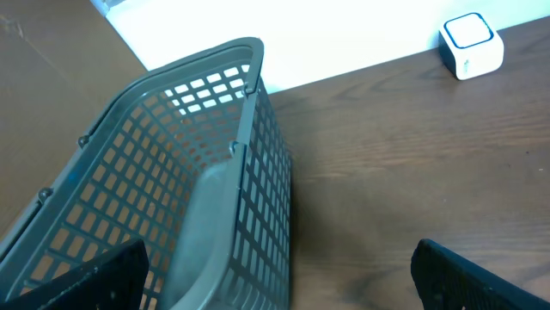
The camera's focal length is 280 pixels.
1. Based on this photo, what's the distance between the spot at pixel (198, 269) and the spot at pixel (401, 220) in centimetres? Roughly is fine. Write numbers in words.
thirty-seven centimetres
2. From the viewpoint of this shot, is the spot at pixel (198, 269) under 40 centimetres away? Return a boolean.
false
3. In three-dimensional space, how far apart are the spot at pixel (13, 27) and the spot at pixel (166, 239) in centimetres? Roughly is fine. Write numbers in words.
forty-seven centimetres
4. Depth to the spot at pixel (13, 27), please. Measure in centimetres. Roughly is fine. Write numbers in words.
fifty centimetres
5. distance from camera to the spot at pixel (313, 228) in centimetres? Roughly is fine. Write numbers in words.
fifty centimetres
